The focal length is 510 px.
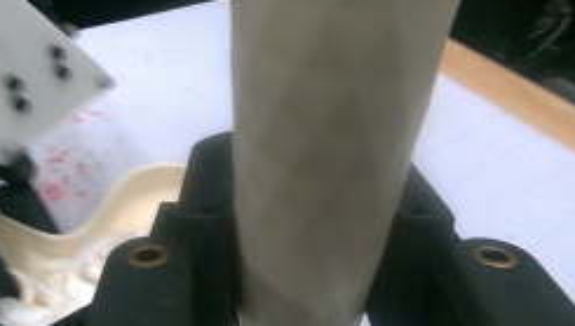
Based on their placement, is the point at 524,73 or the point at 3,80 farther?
the point at 524,73

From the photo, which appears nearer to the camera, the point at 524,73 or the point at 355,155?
the point at 355,155

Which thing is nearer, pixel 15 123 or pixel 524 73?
pixel 15 123

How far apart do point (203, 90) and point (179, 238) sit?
1.051 ft

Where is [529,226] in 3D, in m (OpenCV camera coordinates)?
(0.145, 0.038, 0.318)

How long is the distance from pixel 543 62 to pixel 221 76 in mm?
1697

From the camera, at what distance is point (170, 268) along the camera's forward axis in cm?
6.8

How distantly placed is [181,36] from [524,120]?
301 millimetres

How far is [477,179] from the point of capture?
13.59 inches

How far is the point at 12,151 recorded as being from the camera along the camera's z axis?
149mm

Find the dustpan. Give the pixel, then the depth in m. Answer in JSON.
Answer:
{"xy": [118, 209], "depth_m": 0.269}

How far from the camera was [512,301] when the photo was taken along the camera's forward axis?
0.211ft

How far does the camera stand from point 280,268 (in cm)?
7.4

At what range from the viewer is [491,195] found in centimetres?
33.5

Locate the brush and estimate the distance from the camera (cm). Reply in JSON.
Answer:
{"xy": [341, 57], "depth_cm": 5.3}

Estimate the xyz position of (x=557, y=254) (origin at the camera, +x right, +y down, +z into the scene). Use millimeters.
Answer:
(154, 52, 303)

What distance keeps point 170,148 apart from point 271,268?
0.877 feet

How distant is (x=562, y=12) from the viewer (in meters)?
1.724

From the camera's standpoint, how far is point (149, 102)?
368mm
